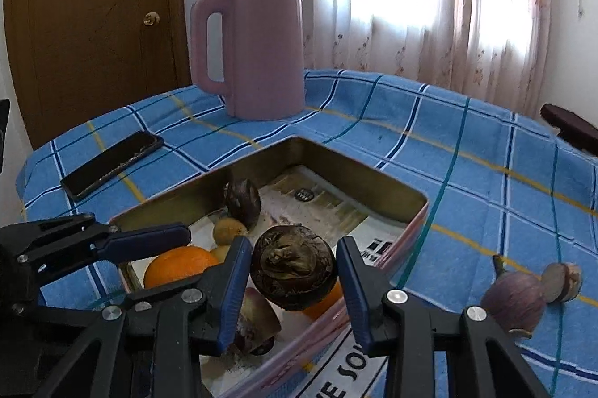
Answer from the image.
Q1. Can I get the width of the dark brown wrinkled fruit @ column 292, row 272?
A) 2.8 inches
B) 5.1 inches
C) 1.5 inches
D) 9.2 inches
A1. C) 1.5 inches

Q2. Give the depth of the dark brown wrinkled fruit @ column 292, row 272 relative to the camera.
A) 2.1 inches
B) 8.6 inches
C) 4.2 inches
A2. C) 4.2 inches

